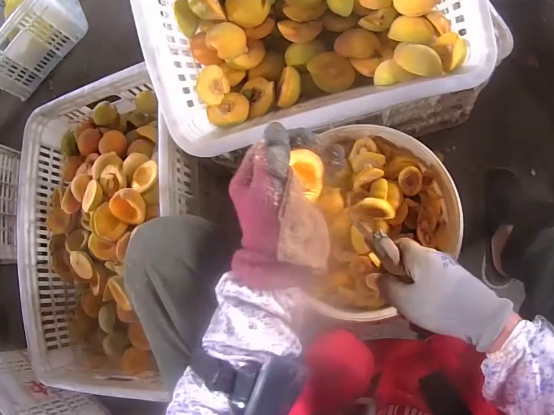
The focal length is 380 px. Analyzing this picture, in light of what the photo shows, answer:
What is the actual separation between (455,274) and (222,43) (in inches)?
14.38

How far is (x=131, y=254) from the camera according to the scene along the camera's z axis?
350 mm

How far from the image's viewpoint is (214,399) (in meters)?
0.28

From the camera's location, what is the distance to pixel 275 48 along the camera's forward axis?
47.5 cm

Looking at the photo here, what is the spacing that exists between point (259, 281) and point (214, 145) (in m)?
0.15

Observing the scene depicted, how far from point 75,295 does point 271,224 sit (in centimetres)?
56.9

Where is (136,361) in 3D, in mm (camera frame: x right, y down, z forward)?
(-240, 251, 556)

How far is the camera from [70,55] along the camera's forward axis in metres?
0.99

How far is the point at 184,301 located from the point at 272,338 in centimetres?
8.9

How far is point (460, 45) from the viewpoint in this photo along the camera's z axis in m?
0.35

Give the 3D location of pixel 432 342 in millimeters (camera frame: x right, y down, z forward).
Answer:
(218, 195, 477)

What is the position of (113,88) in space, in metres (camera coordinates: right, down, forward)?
(-0.297, -0.210, 0.603)

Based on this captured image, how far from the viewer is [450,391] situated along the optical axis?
1.092 ft

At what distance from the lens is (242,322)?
29.7cm

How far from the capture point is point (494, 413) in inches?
10.73

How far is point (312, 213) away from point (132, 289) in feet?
0.63

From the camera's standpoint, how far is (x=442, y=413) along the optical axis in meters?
0.31
